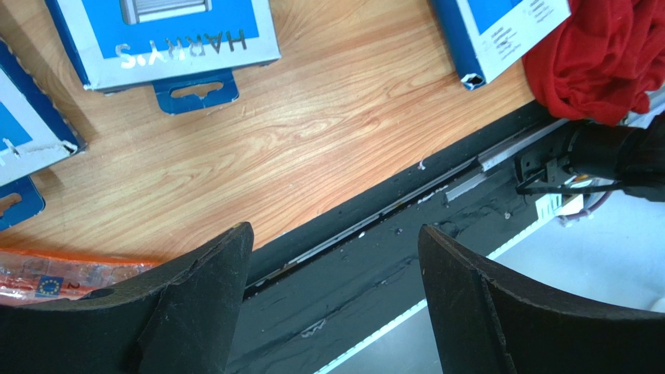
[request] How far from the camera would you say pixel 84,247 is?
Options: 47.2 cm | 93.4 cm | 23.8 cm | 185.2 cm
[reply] 23.8 cm
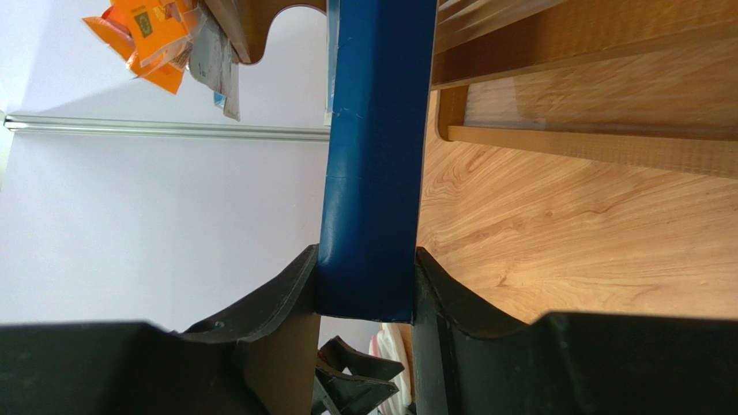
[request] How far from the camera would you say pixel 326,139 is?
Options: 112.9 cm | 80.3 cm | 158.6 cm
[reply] 112.9 cm
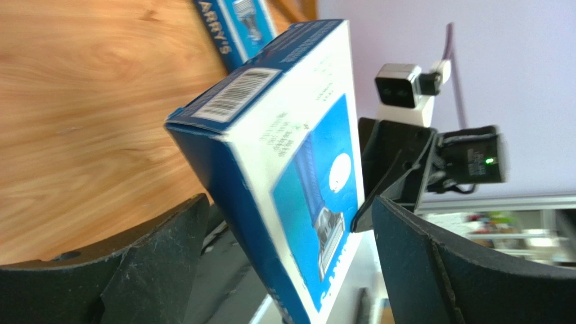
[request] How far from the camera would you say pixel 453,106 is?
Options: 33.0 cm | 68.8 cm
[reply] 68.8 cm
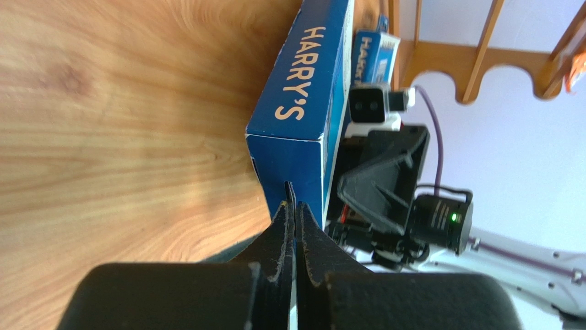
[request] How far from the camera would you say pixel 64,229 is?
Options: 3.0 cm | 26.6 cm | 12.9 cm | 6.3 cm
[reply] 12.9 cm
